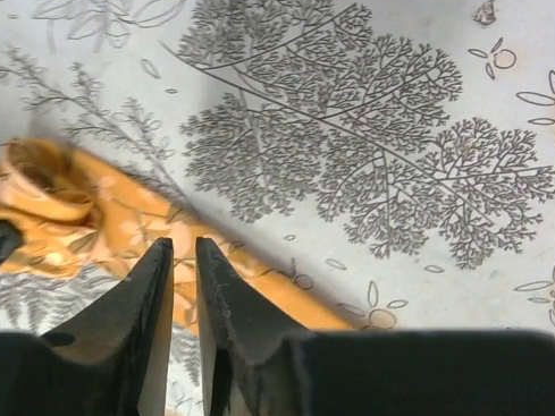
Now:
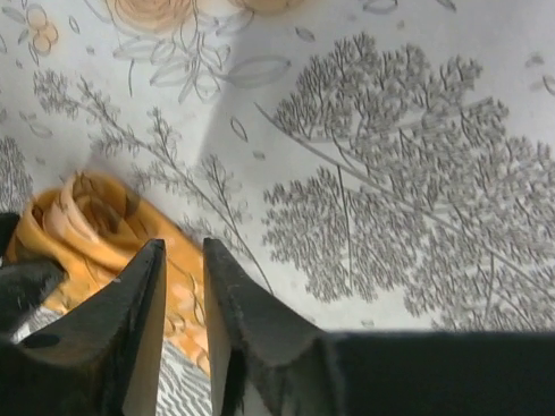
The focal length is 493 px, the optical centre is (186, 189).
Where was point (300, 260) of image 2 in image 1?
[221, 185]
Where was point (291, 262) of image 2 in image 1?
[214, 189]
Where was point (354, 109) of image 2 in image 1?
[245, 32]
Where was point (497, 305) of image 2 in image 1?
[395, 197]
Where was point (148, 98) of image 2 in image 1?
[68, 53]
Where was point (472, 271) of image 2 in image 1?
[369, 168]
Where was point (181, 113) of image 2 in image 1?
[98, 63]
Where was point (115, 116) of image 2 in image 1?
[42, 75]
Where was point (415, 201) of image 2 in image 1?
[310, 110]
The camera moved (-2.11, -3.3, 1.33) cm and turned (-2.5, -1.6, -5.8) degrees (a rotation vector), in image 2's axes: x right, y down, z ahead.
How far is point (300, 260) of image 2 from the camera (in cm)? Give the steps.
Same point in image 1: (221, 185)
Lens distortion: small
With the camera's turn undone = (221, 185) rotated by (2.5, 1.6, 5.8) degrees = (236, 168)
Parallax in y = 168 - 260 = -92 px
Pixels from centre = 168 - 189 = -21 px
Depth = (focal length × move down - pixels from centre × move ahead) / parallax = (493 × (-3.3) - (-21) × 1.33) / (-92) = (-1626.9 - (-27.93)) / (-92) = -1598.97 / (-92) = 17.4 cm
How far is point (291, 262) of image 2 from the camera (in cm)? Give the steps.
Same point in image 1: (214, 189)
Lens distortion: small
With the camera's turn undone = (214, 189) rotated by (2.5, 1.6, 5.8) degrees = (229, 171)
Parallax in y = 171 - 262 = -91 px
Pixels from centre = 171 - 189 = -18 px
Depth = (focal length × move down - pixels from centre × move ahead) / parallax = (493 × (-3.3) - (-18) × 1.33) / (-91) = (-1626.9 - (-23.94)) / (-91) = -1602.96 / (-91) = 17.6 cm
